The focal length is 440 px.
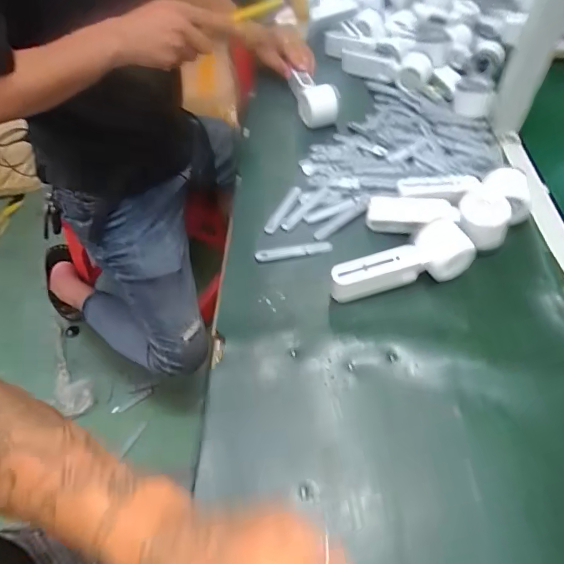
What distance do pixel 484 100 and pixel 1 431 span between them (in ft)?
2.52

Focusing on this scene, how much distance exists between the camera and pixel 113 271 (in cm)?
87.7

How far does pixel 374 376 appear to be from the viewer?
17.38 inches

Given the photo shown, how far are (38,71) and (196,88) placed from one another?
21.37 inches

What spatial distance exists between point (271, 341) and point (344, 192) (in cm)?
25.1

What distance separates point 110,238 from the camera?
0.84 m

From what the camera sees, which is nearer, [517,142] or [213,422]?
[213,422]

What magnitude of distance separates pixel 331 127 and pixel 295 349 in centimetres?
40.4

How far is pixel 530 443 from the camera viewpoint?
39.0cm

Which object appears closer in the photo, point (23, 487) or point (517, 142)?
point (23, 487)

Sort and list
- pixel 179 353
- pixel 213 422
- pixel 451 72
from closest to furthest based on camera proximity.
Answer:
pixel 213 422 → pixel 451 72 → pixel 179 353

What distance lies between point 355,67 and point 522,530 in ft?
2.63

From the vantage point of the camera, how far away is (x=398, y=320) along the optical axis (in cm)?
48.7

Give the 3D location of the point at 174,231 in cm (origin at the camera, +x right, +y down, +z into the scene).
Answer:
(-21.3, -10.1, 87.9)

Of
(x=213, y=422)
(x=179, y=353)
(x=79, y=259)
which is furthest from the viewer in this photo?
(x=79, y=259)

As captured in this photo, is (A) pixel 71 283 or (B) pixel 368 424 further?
(A) pixel 71 283

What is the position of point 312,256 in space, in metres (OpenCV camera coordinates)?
(0.038, -0.031, 0.542)

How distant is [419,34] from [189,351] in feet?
2.66

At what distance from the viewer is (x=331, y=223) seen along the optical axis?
56.7 cm

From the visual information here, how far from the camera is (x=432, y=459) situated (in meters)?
0.41

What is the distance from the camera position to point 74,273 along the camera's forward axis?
3.838 feet

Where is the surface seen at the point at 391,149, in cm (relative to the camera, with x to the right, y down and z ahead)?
(16.8, -20.2, 65.4)

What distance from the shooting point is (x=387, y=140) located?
660mm
